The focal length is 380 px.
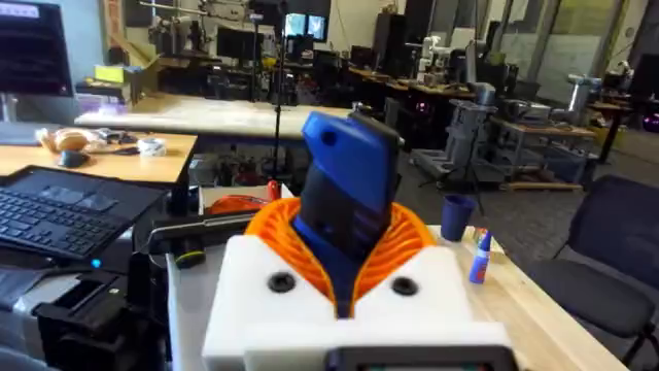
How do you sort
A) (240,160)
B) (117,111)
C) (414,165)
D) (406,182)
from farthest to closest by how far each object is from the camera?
(414,165) → (406,182) → (240,160) → (117,111)

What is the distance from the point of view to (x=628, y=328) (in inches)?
55.29

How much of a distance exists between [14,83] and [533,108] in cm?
441.3

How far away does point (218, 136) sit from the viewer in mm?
2179

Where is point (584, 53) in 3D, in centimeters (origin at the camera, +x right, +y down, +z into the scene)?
(323.1, -164.3, 485.4)

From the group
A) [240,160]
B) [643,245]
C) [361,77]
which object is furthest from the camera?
[361,77]

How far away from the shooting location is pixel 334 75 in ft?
17.93

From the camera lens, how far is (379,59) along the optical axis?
18.477 feet

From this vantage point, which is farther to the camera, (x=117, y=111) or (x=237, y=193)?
(x=117, y=111)

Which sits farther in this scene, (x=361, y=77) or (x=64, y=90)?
(x=361, y=77)

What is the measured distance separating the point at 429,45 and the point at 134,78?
3.75 metres

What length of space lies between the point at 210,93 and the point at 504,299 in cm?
274.7

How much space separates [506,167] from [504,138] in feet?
1.29

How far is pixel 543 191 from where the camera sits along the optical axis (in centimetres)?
428.0

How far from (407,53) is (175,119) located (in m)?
4.09

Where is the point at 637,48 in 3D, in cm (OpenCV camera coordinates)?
(402.3, -174.0, 498.0)

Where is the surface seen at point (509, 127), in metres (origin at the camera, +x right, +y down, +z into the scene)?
(1.861, -0.563, 4.002)

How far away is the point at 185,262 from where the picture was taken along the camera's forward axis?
254 millimetres

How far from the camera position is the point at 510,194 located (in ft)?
13.32

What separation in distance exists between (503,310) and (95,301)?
668 millimetres

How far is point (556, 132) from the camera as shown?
157.93 inches

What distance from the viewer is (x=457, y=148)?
4.07 meters

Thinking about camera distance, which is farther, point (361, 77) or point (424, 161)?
point (361, 77)
